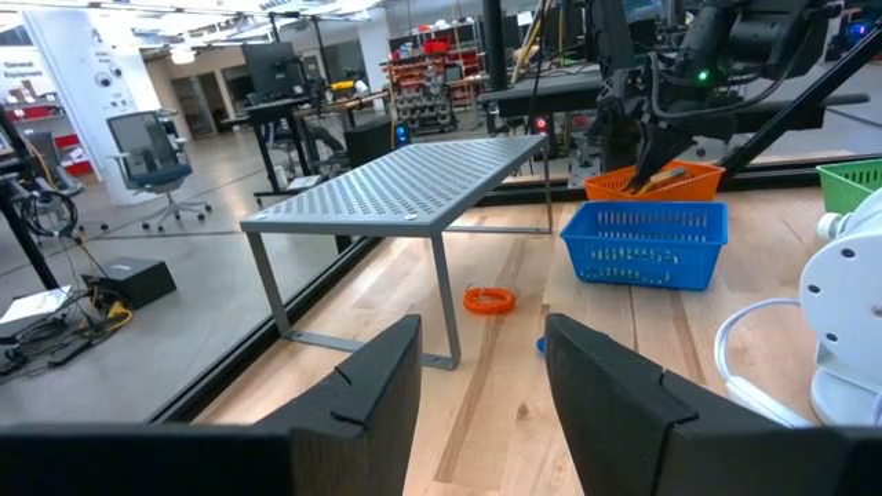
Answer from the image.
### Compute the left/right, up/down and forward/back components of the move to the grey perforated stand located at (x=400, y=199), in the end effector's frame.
0.052 m to the left, then 0.039 m down, then 0.305 m forward.

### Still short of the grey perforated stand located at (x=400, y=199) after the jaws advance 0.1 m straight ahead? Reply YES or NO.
YES.

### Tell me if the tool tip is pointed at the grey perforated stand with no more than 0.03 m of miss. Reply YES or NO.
NO.

